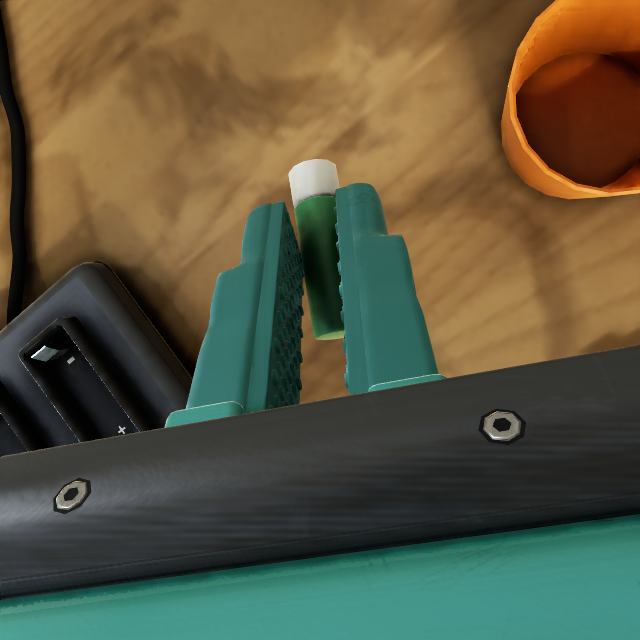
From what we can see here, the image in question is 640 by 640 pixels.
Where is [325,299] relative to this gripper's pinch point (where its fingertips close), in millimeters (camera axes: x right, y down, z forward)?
(2, 20, -4)

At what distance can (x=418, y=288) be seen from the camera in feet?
0.783

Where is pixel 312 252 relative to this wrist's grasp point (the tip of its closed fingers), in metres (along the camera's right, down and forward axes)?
(-0.002, 0.007, -0.001)

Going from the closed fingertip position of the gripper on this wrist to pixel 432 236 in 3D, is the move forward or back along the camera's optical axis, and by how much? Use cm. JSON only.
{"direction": "forward", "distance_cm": 8.5}

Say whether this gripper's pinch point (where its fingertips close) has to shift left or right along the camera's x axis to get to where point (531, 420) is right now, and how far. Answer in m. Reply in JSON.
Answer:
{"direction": "right", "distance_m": 0.023}

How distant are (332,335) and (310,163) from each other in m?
0.048

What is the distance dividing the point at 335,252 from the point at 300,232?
0.012 metres

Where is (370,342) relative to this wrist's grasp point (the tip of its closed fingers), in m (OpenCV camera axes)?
(0.009, 0.029, -0.058)

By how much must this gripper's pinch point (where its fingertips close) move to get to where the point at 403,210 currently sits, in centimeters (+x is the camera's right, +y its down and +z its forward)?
(3.6, -2.1, 8.6)

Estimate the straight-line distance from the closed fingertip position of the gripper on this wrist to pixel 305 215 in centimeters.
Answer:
0.5

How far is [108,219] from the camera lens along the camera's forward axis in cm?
26.0

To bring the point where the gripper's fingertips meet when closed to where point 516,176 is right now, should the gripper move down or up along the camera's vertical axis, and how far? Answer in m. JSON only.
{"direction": "up", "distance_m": 0.033}

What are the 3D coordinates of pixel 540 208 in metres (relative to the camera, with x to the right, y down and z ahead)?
(0.090, -0.046, 0.227)

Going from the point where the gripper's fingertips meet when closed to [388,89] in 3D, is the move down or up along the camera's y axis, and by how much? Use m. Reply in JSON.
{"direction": "up", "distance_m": 0.071}

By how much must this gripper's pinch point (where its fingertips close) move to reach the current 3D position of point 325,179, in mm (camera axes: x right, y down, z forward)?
(2, -13, 3)

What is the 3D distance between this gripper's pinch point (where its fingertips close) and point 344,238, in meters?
0.029

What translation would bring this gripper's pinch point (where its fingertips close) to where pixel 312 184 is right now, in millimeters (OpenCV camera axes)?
(-2, -12, 2)

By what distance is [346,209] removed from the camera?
13.3 cm

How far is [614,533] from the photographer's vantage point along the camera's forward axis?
1.88 inches
